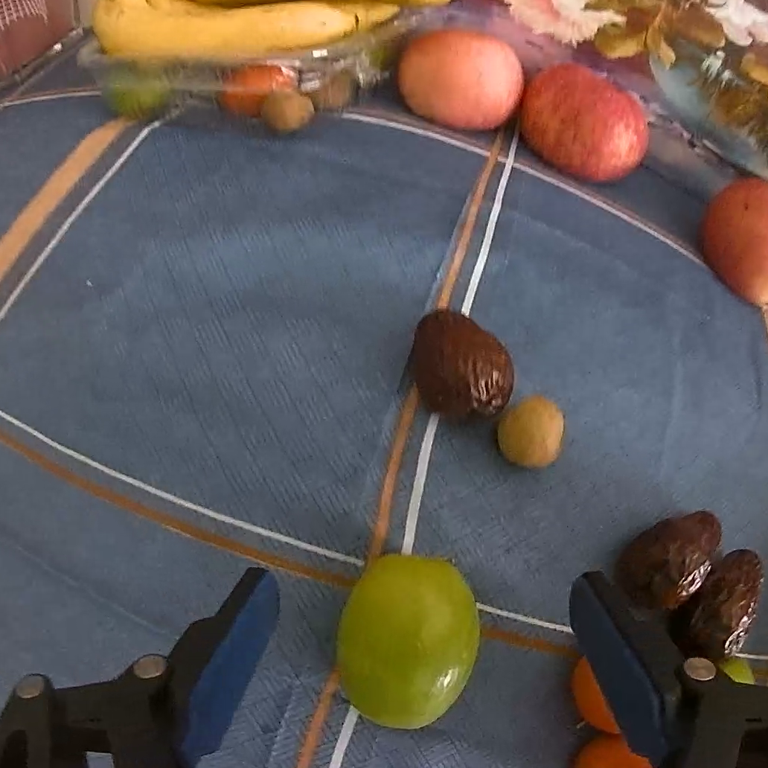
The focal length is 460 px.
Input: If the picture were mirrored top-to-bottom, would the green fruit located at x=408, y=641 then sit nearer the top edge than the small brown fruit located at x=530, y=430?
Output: yes
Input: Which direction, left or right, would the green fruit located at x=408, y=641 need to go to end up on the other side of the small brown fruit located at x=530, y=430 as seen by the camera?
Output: right
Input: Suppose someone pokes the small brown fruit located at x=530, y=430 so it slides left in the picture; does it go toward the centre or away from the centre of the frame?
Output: toward the centre
